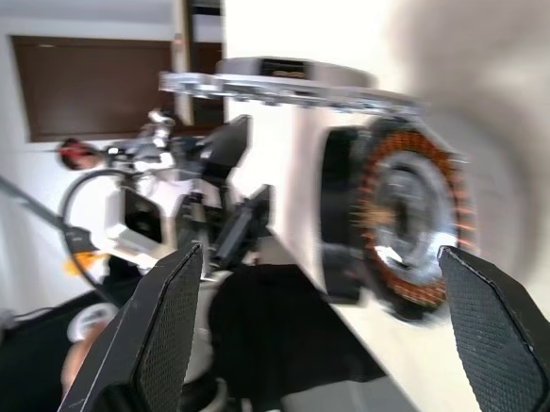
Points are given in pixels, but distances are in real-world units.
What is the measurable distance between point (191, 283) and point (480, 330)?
0.07 meters

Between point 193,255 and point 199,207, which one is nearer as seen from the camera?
point 193,255

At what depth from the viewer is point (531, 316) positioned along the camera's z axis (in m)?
0.07

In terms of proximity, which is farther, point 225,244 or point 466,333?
point 225,244

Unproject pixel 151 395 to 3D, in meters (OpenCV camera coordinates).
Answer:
(-0.021, 0.033, 0.065)

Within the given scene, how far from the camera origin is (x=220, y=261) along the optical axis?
25.6 cm

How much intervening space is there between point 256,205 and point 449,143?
126mm

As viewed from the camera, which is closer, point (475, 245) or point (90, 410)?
point (90, 410)

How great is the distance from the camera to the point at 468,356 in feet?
0.28

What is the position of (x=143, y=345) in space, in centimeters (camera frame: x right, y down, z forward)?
(-2.2, 2.4, 6.4)

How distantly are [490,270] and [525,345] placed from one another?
2.1 cm

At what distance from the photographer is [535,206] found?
132mm

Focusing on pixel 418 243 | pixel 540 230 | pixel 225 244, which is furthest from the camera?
pixel 225 244

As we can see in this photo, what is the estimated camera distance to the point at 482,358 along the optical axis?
79mm

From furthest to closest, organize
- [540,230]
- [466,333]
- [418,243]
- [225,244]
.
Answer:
[225,244]
[418,243]
[540,230]
[466,333]

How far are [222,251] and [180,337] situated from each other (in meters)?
0.17

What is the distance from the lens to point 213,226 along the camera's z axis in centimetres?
27.1

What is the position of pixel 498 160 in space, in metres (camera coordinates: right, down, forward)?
(0.084, -0.017, 0.139)

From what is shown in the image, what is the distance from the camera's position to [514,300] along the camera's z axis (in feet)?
0.24

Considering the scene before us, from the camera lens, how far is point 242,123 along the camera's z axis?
0.921 ft

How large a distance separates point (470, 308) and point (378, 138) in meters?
0.11

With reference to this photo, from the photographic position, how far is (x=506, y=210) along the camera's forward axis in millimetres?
137

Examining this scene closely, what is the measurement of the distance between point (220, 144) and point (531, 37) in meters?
0.21
